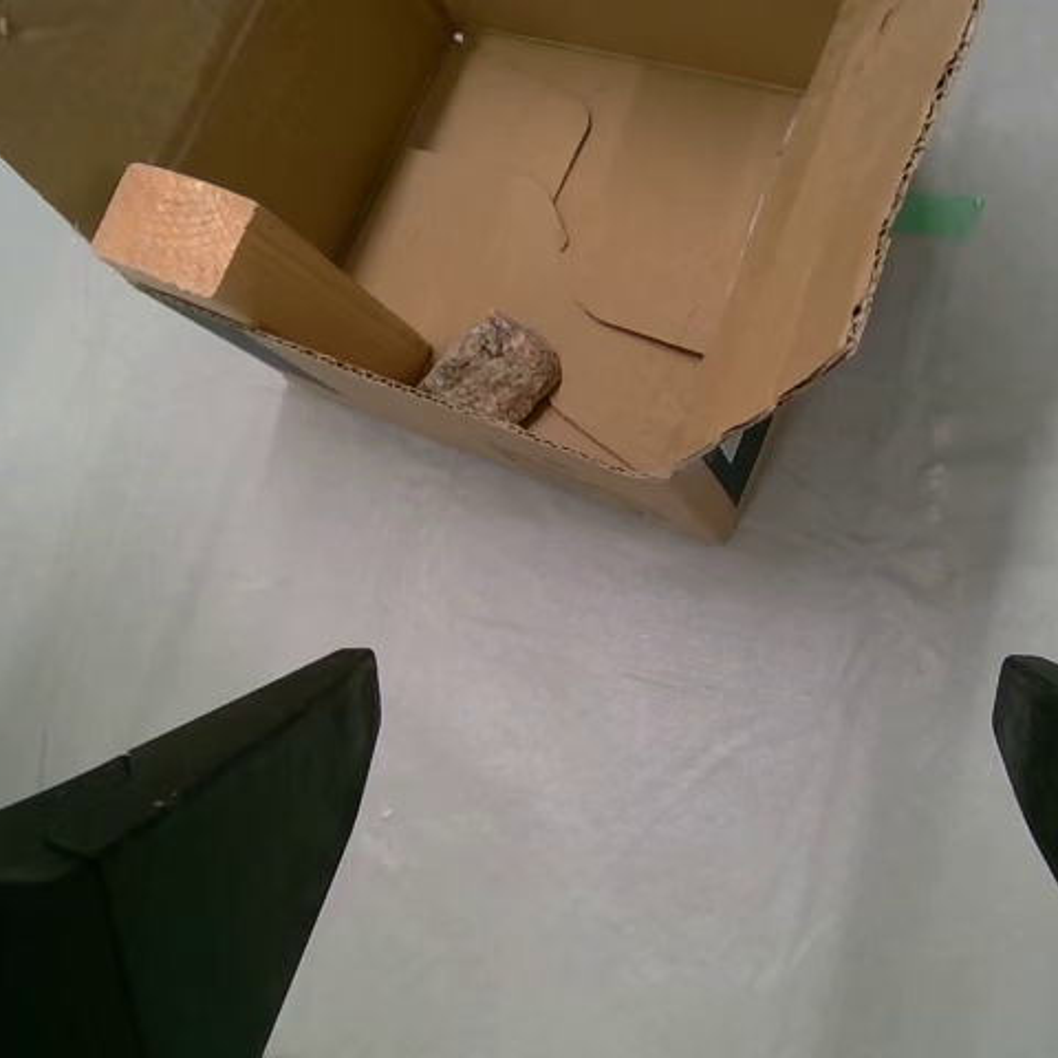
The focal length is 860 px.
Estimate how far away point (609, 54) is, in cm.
40.4
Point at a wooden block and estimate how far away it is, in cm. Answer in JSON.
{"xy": [190, 241], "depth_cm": 28.5}
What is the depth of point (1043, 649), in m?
0.303
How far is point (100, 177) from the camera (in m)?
0.310
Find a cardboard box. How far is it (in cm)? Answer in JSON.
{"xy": [666, 181], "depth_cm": 38.0}
